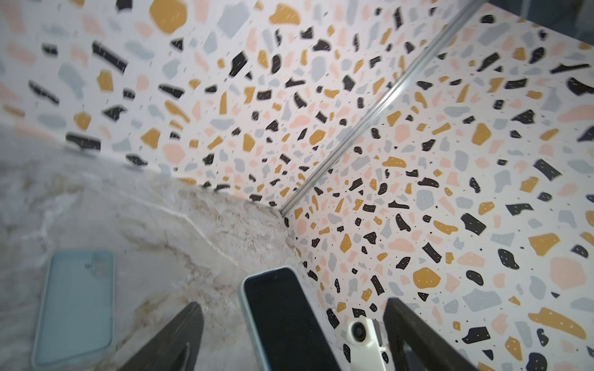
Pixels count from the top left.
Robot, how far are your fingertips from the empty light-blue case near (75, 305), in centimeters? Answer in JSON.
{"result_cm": 37.9}
